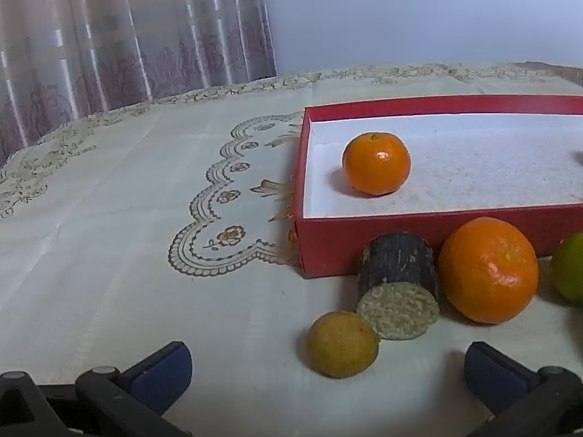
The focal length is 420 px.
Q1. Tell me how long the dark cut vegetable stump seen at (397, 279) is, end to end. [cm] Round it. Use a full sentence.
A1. The object referred to as the dark cut vegetable stump seen at (397, 279) is roughly 4 cm long.

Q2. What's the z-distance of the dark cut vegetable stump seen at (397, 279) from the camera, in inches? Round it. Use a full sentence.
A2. The distance between the lens and the dark cut vegetable stump seen at (397, 279) is 6 in.

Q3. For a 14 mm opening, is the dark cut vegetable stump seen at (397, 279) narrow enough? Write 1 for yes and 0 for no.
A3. 0

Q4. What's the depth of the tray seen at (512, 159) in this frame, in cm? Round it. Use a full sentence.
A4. The tray seen at (512, 159) has a depth from the camera of 29 cm.

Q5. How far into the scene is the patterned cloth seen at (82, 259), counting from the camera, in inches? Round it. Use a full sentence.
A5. The patterned cloth seen at (82, 259) lies at roughly 9 in from the camera.

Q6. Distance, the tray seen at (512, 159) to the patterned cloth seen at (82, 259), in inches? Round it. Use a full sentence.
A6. Taking depth into account, the tray seen at (512, 159) and the patterned cloth seen at (82, 259) are 13 in apart.

